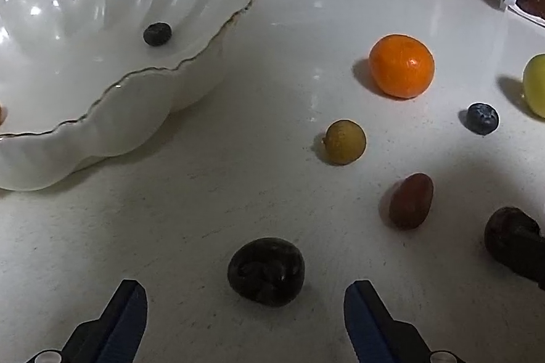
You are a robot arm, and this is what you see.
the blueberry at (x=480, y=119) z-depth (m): 0.197
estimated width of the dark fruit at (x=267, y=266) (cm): 2.8
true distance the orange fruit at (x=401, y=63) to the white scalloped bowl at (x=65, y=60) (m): 0.261
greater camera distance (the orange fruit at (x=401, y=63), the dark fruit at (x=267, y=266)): orange fruit
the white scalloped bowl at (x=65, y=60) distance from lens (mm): 284
